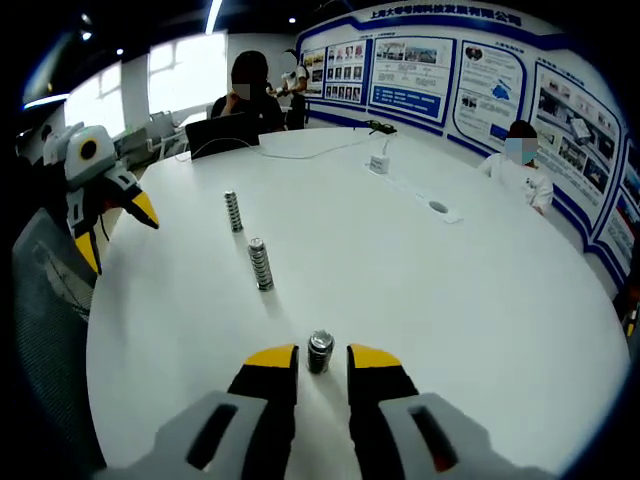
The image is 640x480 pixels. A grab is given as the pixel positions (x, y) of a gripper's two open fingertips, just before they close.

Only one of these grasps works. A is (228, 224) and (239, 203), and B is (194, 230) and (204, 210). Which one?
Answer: A

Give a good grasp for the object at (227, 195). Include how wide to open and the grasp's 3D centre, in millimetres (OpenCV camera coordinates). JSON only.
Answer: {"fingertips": [[221, 213], [246, 213]], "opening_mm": 35, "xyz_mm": [-115, -44, 250]}

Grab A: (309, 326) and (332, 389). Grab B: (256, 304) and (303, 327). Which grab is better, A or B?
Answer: A

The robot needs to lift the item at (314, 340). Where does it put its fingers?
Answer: [[292, 353], [344, 359]]

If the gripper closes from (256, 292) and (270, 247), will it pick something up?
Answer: Yes

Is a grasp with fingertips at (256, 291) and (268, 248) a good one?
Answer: Yes

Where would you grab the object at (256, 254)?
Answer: [[244, 273], [278, 263]]

